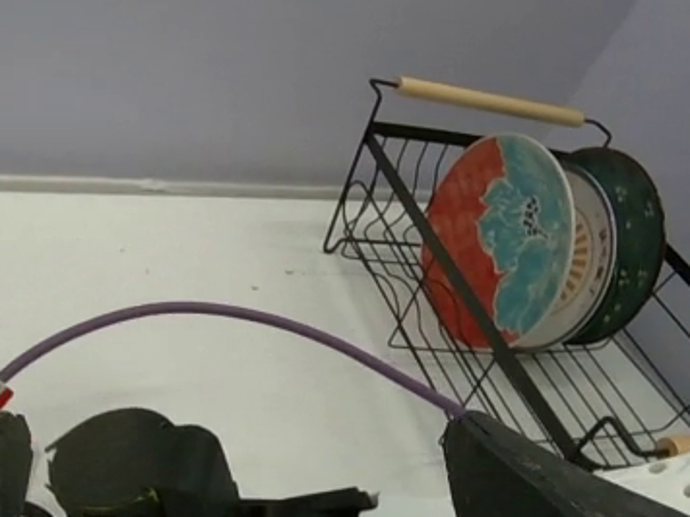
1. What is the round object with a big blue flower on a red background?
A decorated plate
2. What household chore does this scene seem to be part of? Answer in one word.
Dishwashing
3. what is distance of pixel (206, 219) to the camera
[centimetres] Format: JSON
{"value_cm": 79}
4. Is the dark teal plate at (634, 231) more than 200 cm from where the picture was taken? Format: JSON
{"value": false}
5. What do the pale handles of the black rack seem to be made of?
Light-coloured wood
